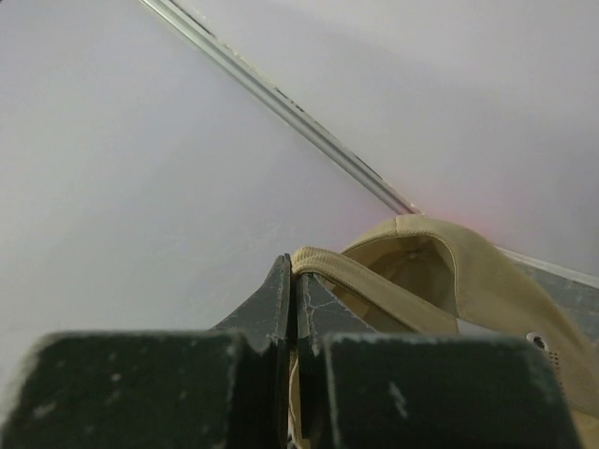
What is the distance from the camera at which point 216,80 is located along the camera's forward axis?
2.273ft

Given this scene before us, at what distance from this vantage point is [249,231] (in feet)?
2.42

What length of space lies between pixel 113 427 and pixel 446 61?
1.126ft

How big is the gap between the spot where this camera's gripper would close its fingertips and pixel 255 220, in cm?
59.7

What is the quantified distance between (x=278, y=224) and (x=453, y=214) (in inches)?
13.13

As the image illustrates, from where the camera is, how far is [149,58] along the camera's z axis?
663 mm

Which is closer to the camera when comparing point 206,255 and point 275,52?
point 275,52

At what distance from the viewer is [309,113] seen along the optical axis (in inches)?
27.84

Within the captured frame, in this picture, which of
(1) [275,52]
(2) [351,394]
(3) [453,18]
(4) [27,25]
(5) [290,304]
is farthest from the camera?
(4) [27,25]

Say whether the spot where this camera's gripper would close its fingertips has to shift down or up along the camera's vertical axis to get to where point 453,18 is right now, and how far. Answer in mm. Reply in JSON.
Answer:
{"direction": "up", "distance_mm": 165}

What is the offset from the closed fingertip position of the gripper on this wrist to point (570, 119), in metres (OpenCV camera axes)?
(0.201, -0.095, 0.116)

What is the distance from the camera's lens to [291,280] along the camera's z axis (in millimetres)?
115

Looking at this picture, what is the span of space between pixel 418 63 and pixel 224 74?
1.523 feet

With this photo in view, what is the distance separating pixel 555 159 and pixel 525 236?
22.2cm

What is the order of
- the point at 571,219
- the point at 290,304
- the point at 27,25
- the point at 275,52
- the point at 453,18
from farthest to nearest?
the point at 27,25, the point at 275,52, the point at 571,219, the point at 453,18, the point at 290,304

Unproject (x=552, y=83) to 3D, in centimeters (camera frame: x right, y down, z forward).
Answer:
(17.5, -9.8, 24.9)

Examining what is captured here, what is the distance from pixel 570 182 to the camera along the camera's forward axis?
32.8cm

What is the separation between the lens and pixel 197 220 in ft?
2.35

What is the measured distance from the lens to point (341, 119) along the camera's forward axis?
614mm

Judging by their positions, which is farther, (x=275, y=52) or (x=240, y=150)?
(x=240, y=150)

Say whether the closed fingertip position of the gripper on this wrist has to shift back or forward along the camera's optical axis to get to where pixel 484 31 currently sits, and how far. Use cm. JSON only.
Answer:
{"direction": "forward", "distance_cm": 10.0}

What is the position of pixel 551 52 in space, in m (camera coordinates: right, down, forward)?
(0.160, -0.110, 0.229)

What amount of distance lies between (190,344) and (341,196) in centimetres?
74.8

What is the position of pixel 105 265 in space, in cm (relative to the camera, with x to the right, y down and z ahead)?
(-36.7, 7.5, 68.6)

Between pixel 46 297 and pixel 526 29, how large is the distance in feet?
2.61

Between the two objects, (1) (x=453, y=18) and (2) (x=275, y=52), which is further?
(2) (x=275, y=52)

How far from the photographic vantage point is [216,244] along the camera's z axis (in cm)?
72.8
